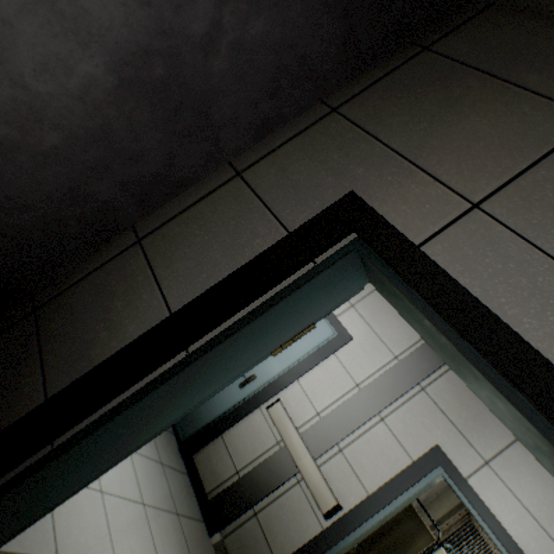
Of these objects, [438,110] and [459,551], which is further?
[459,551]

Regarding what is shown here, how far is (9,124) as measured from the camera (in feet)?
4.87

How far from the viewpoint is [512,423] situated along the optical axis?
107cm

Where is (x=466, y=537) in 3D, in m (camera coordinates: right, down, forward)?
(3.31, 4.52, 7.70)

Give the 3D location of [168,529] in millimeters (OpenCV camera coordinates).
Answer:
(-860, 2013, 3669)

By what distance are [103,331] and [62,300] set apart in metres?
0.31

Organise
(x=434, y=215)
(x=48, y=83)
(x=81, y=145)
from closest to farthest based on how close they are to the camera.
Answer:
(x=434, y=215)
(x=48, y=83)
(x=81, y=145)

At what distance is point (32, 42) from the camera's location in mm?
1374

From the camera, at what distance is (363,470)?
405cm

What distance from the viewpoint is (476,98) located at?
1.59 m

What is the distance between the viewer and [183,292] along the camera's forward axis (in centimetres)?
158

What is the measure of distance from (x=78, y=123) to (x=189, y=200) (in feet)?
1.60

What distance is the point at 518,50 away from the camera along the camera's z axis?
1.65m

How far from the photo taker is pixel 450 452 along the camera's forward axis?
12.7 feet

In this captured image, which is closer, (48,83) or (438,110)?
(48,83)

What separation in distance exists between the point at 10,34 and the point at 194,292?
0.94 m

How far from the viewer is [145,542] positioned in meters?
3.30

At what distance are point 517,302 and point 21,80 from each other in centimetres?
159

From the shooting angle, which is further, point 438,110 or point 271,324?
point 438,110

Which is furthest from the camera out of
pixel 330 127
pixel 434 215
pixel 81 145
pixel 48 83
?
pixel 330 127

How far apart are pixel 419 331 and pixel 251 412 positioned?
3.73 metres

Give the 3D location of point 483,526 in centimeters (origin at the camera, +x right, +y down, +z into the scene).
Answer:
(163, 196, 348)

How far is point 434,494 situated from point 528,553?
4.99m
